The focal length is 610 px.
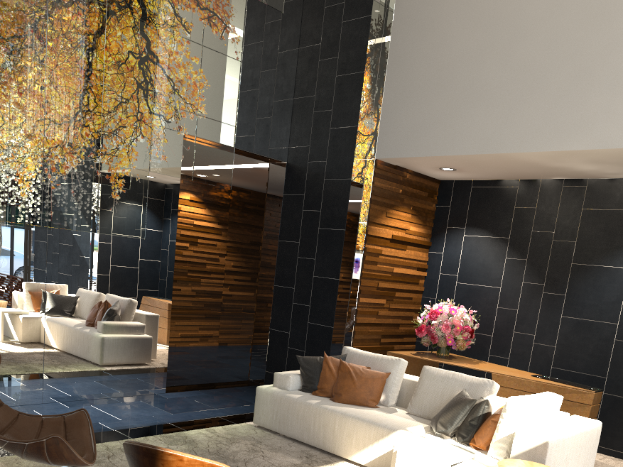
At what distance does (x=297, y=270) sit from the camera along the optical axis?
7.64 metres

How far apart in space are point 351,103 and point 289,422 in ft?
12.2

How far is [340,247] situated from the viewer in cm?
721

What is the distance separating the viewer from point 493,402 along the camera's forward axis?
483cm

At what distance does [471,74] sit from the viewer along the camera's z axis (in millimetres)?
6368

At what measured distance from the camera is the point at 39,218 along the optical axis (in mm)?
4803

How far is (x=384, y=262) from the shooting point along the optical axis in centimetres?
722

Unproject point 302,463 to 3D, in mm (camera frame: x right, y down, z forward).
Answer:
(-73, 1831, 4694)

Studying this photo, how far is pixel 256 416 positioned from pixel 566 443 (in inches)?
112

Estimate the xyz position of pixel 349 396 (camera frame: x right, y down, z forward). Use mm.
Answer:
(336, 1410, 5253)

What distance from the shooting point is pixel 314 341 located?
7.31m

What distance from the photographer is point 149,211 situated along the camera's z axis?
258 inches

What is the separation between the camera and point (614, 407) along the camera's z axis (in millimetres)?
6119

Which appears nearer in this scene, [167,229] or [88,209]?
[88,209]

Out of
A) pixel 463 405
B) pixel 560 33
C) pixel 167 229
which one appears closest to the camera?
pixel 463 405

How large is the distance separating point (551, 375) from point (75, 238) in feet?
16.9

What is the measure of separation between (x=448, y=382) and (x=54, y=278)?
375 cm

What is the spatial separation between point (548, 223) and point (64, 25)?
499cm

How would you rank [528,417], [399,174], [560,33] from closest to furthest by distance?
[528,417] < [560,33] < [399,174]

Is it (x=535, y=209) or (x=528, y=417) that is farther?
(x=535, y=209)

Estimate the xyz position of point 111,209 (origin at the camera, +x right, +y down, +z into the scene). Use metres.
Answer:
(-1.65, -0.19, 5.24)

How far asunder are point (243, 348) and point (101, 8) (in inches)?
271

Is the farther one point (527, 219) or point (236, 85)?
point (527, 219)
